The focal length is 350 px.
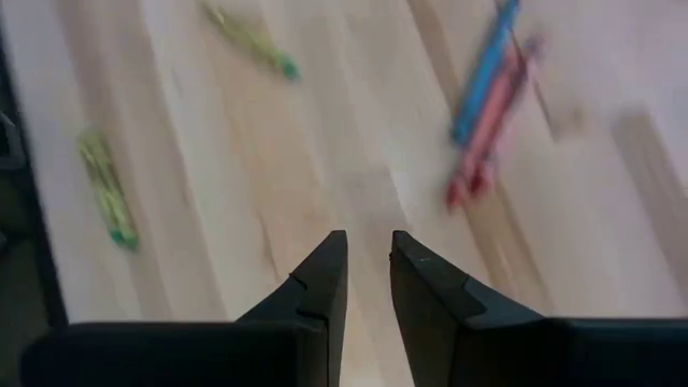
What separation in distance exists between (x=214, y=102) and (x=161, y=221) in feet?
0.30

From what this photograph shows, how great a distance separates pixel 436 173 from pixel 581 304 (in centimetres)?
9.8

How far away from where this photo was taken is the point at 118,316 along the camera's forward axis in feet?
0.84

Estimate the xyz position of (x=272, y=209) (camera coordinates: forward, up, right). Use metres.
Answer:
(0.225, -0.012, -0.045)

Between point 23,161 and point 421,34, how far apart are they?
0.33 m

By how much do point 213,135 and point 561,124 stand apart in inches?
8.31

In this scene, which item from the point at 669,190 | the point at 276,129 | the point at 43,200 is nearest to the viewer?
the point at 669,190

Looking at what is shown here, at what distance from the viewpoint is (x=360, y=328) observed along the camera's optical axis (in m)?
0.21

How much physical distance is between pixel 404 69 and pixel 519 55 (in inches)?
2.41

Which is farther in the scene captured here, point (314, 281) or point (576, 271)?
point (576, 271)

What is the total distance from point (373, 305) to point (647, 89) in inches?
7.09

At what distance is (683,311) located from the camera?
0.537ft

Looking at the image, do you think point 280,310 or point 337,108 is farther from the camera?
point 337,108

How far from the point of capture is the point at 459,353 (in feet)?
0.20

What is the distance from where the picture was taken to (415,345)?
83 millimetres

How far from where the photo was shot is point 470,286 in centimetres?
7.0

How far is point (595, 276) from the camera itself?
0.17 m

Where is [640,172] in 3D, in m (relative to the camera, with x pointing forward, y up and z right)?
(0.170, 0.009, 0.147)

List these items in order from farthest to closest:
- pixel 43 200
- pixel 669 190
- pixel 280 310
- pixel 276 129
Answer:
pixel 43 200, pixel 276 129, pixel 669 190, pixel 280 310

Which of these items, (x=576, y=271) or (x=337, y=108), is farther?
(x=337, y=108)

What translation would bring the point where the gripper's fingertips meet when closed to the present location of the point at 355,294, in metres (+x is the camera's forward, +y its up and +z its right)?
(0.099, -0.043, -0.003)

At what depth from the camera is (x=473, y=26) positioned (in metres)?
0.20

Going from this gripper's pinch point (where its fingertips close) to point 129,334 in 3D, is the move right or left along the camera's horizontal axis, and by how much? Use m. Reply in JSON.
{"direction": "left", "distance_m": 0.032}

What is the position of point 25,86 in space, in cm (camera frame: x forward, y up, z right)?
(29.3, 8.8, -26.8)

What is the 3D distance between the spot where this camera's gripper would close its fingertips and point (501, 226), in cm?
10.8

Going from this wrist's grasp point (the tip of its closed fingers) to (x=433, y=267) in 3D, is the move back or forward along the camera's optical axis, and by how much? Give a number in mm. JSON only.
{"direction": "back", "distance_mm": 29}

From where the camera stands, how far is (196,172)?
0.796 ft
